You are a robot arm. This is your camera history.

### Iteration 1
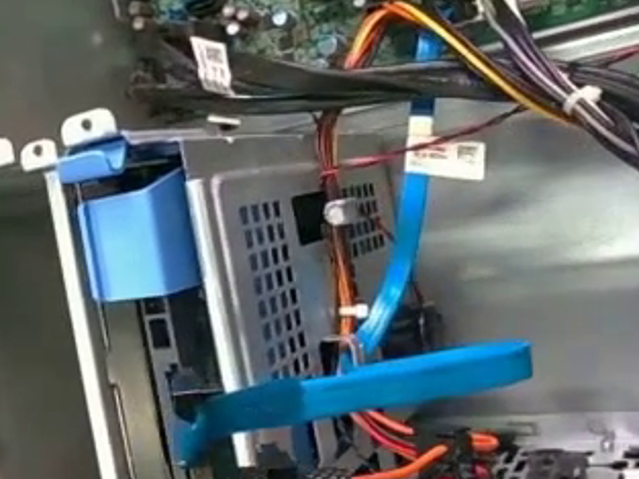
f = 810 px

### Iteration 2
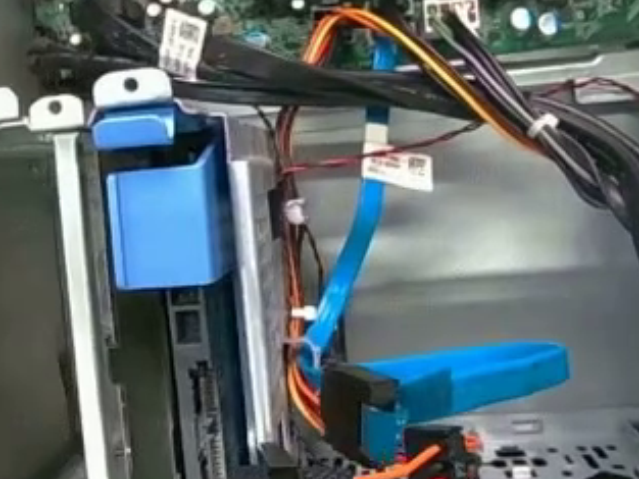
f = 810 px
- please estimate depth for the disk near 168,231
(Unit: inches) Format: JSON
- {"answer_in": 6.9}
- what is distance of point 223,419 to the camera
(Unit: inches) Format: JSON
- {"answer_in": 7.4}
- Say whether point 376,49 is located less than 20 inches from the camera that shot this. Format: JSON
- {"answer": true}
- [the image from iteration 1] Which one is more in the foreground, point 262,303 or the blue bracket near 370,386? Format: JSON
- {"answer": "blue bracket near 370,386"}
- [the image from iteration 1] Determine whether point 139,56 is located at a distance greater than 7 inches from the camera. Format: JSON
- {"answer": true}
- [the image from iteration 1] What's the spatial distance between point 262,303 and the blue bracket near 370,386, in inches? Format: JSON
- {"answer_in": 2.7}
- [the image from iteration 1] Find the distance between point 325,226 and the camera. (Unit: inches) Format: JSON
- {"answer_in": 10.4}
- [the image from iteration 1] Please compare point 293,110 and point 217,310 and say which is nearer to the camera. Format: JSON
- {"answer": "point 217,310"}
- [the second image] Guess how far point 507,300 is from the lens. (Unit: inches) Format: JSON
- {"answer_in": 13.1}
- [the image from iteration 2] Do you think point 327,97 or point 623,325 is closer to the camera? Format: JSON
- {"answer": "point 327,97"}
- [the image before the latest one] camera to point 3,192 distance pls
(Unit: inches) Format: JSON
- {"answer_in": 9.4}
